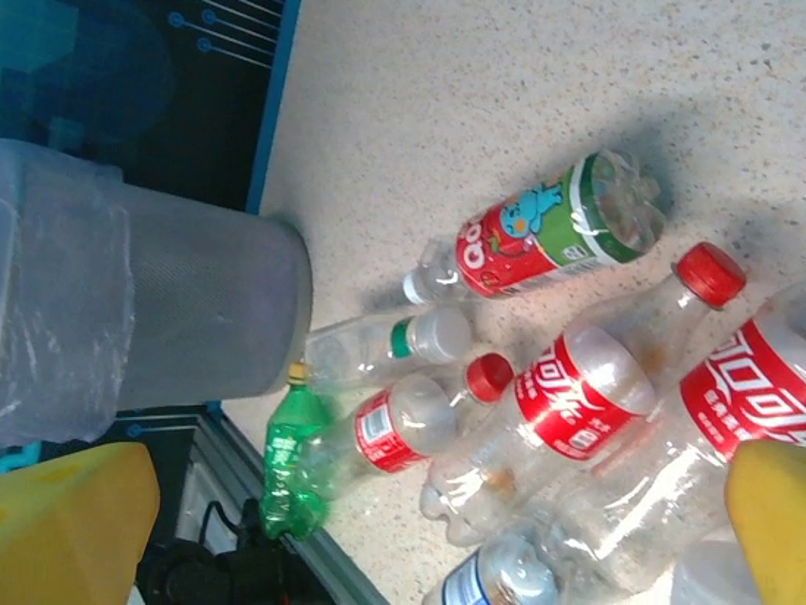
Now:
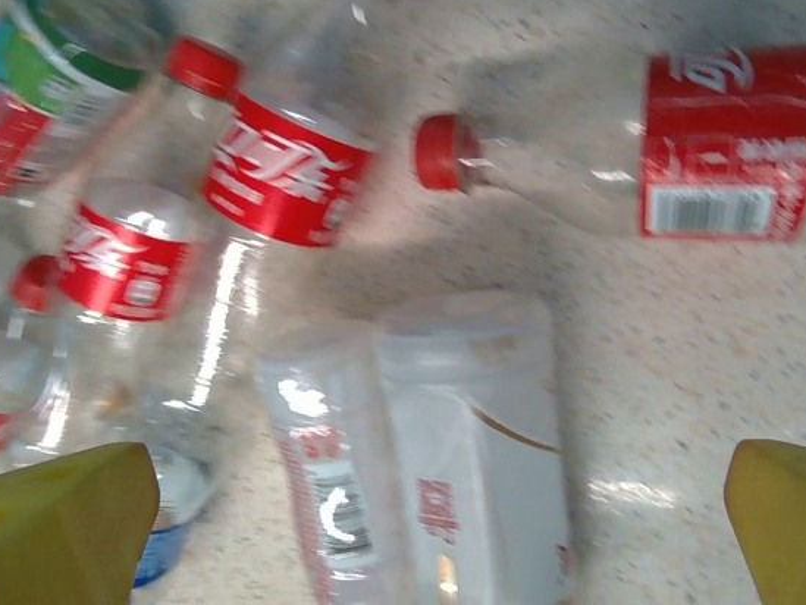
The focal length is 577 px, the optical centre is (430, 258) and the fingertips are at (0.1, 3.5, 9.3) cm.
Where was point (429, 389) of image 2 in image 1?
out of view
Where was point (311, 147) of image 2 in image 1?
out of view
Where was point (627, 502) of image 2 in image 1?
out of view
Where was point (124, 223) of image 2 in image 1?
[593, 384]
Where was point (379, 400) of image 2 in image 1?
out of view
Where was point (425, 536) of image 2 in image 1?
out of view
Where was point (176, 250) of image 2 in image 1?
[627, 418]
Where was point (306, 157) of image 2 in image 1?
out of view
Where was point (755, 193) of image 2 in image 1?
out of view
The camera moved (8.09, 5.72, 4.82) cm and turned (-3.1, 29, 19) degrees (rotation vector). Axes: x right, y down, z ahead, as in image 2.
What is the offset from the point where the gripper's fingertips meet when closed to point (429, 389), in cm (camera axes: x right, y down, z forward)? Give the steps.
Match in image 1: out of view, so can't triangulate
Depth by eye ≈ 19.7 cm
Right of the camera = (x − centre x) × depth / focal length = (429 − 430) × 19.7 / 577 = 0.0 cm
Down from the camera = (y − centre y) × depth / focal length = (389 − 258) × 19.7 / 577 = 4.5 cm
From the fingertips = (right, down, depth) − fingertips = (0.0, 4.5, 19.7) − (0.1, 3.5, 9.3) = (-0.1, 1.0, 10.4) cm
Between the fingers? no
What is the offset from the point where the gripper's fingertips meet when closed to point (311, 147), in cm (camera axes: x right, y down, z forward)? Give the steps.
Match in image 1: out of view, so can't triangulate
Depth by eye ≈ 21.6 cm
Right of the camera = (x − centre x) × depth / focal length = (311 − 430) × 21.6 / 577 = -4.5 cm
Down from the camera = (y − centre y) × depth / focal length = (147 − 258) × 21.6 / 577 = -4.2 cm
From the fingertips = (right, down, depth) − fingertips = (-4.5, -4.2, 21.6) − (0.1, 3.5, 9.3) = (-4.6, -7.7, 12.3) cm
Between the fingers? no
